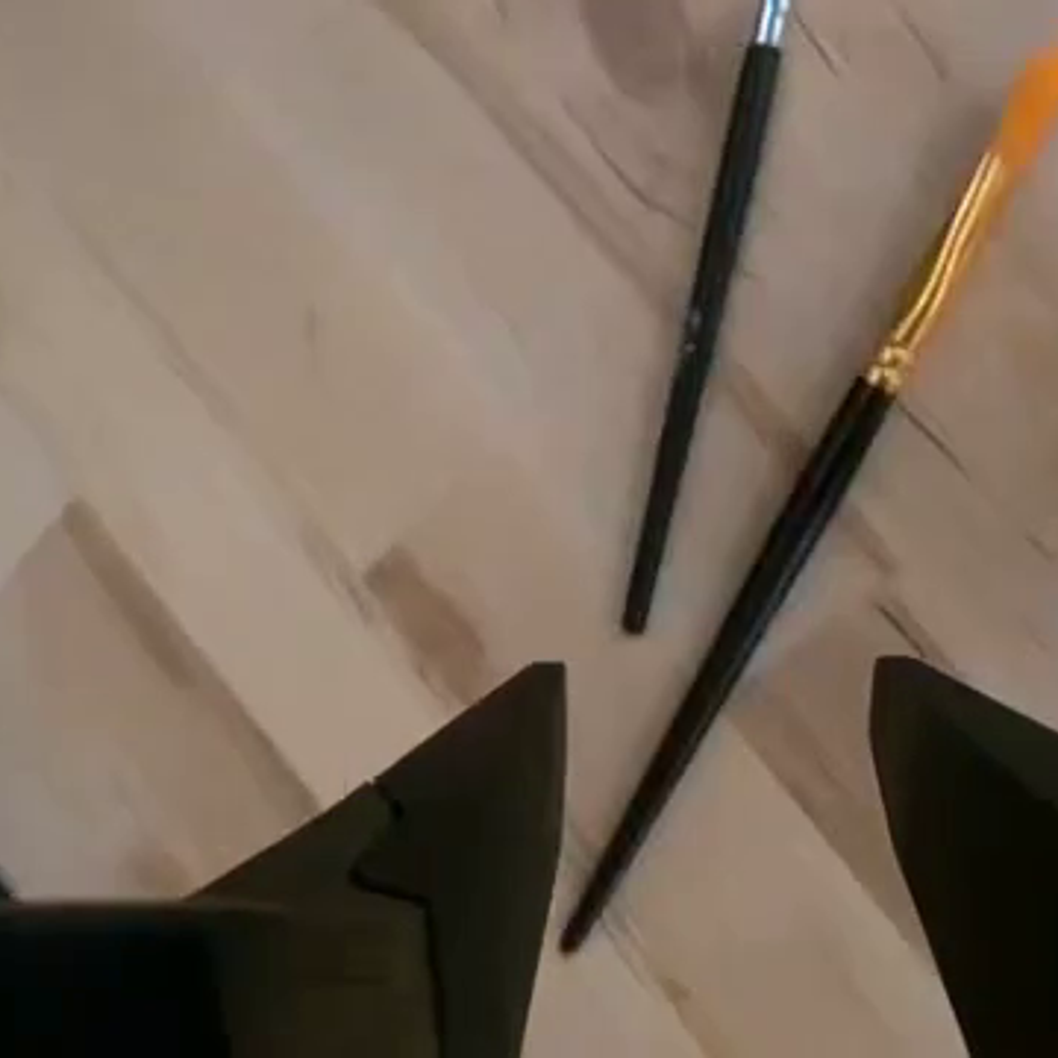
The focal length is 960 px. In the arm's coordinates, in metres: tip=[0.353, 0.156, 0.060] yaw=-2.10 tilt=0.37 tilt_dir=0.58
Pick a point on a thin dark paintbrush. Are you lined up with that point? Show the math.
Thin dark paintbrush: pixel (1047, 86)
Going straight down, the gripper lands at: (829, 559)
Gap right in the picture ≈ 0.031 m
Gap up in the picture ≈ 0.080 m
Picture right, in the arm's axes = (cos(yaw), sin(yaw)) = (cos(-2.10), sin(-2.10)) = (-0.505, -0.863)
Picture up, in the arm's axes = (-sin(yaw), cos(yaw)) = (0.863, -0.505)
Move = gap right · picture right + gap up · picture up = 0.031 · (-0.505, -0.863) + 0.080 · (0.863, -0.505) = (0.053, -0.067) m
New position = tip + move = (0.353, 0.156) + (0.053, -0.067) = (0.406, 0.089) m
Length of the move = √(0.053² + (-0.067)²) = 0.085 m
Lined up (within 0.02 m)? 0.085 ≥ 0.02, so no
